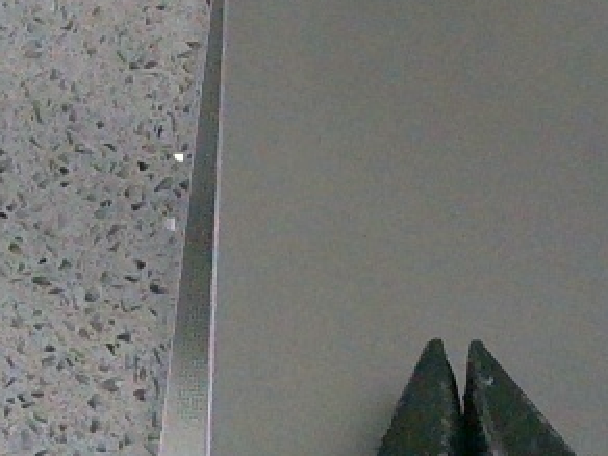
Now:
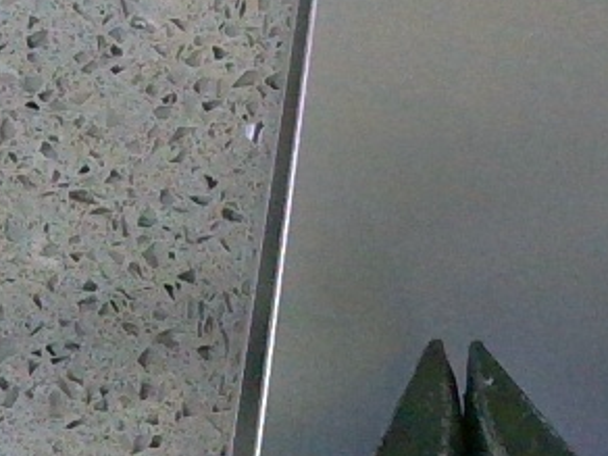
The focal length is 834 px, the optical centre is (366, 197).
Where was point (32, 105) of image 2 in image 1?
[1, 215]
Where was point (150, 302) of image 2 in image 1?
[96, 358]
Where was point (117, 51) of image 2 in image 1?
[65, 170]
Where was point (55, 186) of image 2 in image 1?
[21, 274]
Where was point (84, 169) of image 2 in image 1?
[42, 260]
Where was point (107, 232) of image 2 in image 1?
[61, 306]
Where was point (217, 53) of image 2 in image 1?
[141, 166]
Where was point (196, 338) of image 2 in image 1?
[133, 384]
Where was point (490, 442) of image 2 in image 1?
on the gripper
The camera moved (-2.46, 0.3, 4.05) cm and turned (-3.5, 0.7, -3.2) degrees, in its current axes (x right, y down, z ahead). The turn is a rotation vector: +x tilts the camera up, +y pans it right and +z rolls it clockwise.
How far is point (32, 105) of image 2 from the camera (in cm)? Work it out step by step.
In image 1: (1, 215)
Lens distortion: small
With the camera's turn undone = (1, 215) rotated by (3.5, -0.7, 3.2) degrees = (-11, 143)
Shift in x = -11 - 32 = -43 px
Pixels from centre = -11 - 366 = -377 px
Depth = (focal length * move right - pixels from centre * move ahead) / shift = (834 * (-2.46) - (-377) * 4.05) / (-43) = (-2051.64 - (-1526.85)) / (-43) = -524.79 / (-43) = 12.2 cm
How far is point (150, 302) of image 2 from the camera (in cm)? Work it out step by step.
In image 1: (96, 358)
Lens distortion: small
With the camera's turn undone = (96, 358) rotated by (3.5, -0.7, 3.2) degrees = (80, 291)
Shift in x = 80 - 150 = -70 px
Pixels from centre = 80 - 366 = -286 px
Depth = (focal length * move right - pixels from centre * move ahead) / shift = (834 * (-2.46) - (-286) * 4.05) / (-70) = (-2051.64 - (-1158.3)) / (-70) = -893.34 / (-70) = 12.8 cm
